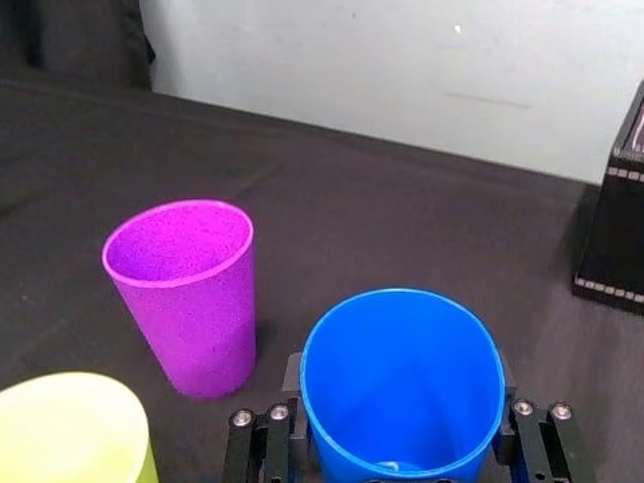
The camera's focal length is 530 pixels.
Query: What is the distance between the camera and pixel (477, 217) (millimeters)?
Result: Approx. 382 mm.
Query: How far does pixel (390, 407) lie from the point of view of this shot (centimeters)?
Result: Approx. 19.5 cm.
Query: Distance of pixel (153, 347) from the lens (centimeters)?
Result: Approx. 24.5 cm.
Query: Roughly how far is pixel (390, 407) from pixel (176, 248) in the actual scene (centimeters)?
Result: Approx. 13.4 cm.
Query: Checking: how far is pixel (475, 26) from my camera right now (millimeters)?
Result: Approx. 648 mm.
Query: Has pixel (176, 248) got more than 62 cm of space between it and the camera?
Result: No.
